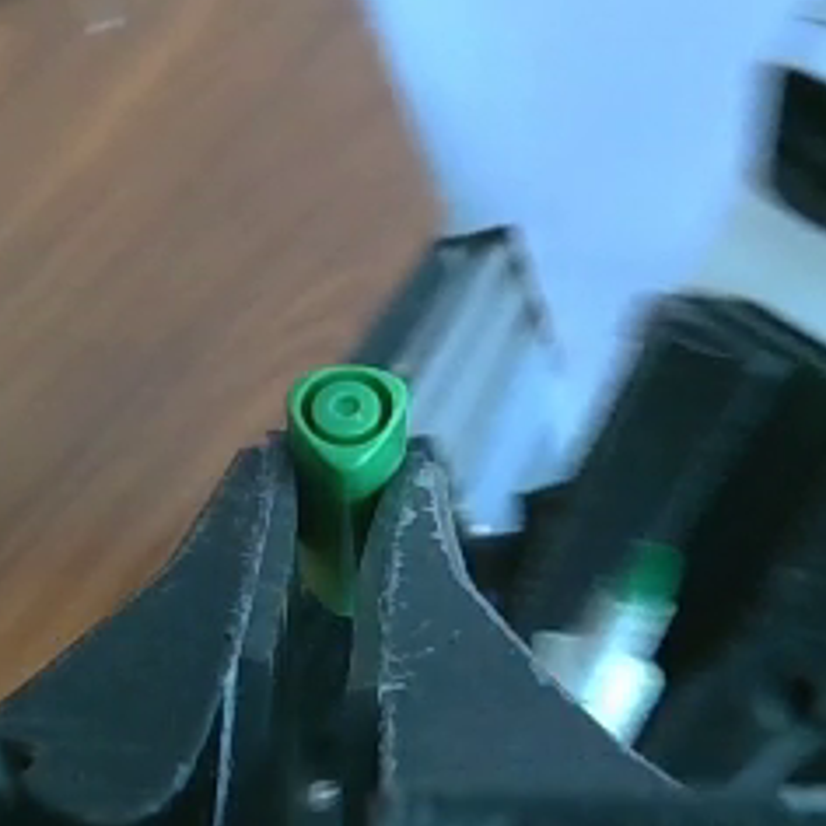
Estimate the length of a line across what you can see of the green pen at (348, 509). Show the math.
True size ~ 2.4 cm
Edges: (348, 365), (348, 614)
Apparent size = 614 - 365 = 249 px
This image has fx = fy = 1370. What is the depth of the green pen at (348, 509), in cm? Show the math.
Distance from the camera = focal length * true size / apparent size = 1370 * 2.4 / 249 = 13.2 cm
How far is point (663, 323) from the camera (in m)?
0.222
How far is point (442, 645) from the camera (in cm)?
9.2
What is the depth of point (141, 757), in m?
0.072
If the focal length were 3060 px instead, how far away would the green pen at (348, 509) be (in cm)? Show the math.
Distance from the camera = focal length * true size / apparent size = 3060 * 2.4 / 249 = 29.5 cm
